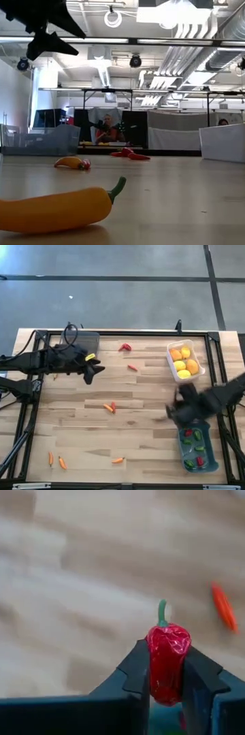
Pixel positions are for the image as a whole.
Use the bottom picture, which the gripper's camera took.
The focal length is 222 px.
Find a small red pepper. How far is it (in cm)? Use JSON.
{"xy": [167, 653], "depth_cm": 9.0}
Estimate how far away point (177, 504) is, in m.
0.248
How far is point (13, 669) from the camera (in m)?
0.271
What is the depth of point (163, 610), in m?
0.251
